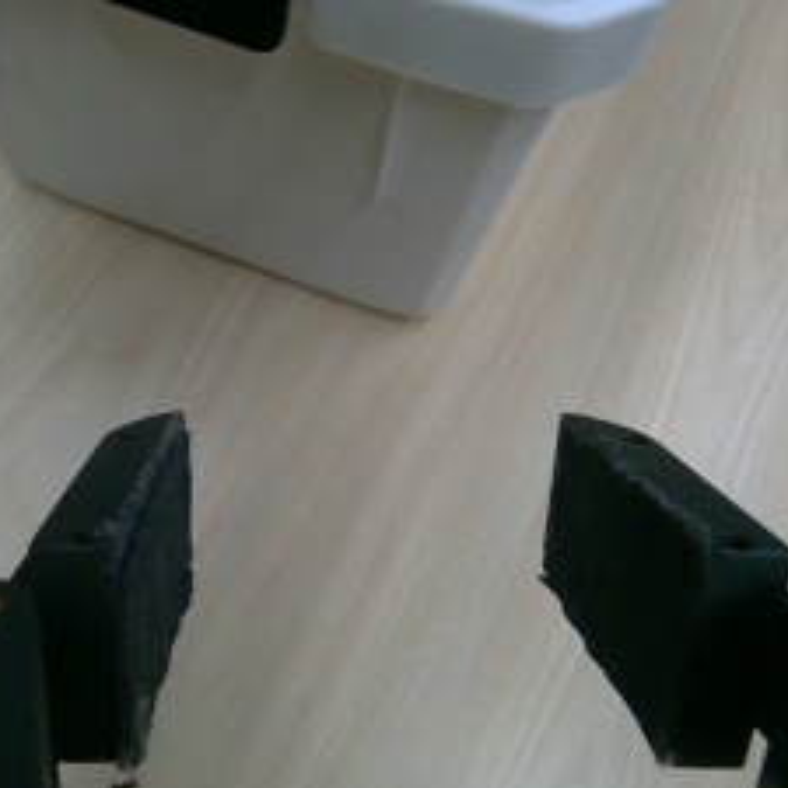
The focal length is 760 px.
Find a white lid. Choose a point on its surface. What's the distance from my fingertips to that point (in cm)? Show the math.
Where the fingertips would meet: at (373, 464), depth ≈ 11.2 cm
White lid: at (530, 54), depth ≈ 12.8 cm
Ahead = object depth − fingertip depth = 12.8 − 11.2 = 1.6 cm
Right of the fingertips ≈ 2.8 cm
Down from the fingertips ≈ -6.9 cm
Straight-line distance = √(ahead² + right² + down²) = √(1.6² + 2.8² + (-6.9)²) = 7.6 cm
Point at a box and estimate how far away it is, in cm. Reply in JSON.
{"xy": [316, 148], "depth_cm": 17.9}
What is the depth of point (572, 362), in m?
0.245
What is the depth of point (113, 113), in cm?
19.7
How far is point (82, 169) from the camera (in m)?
0.230
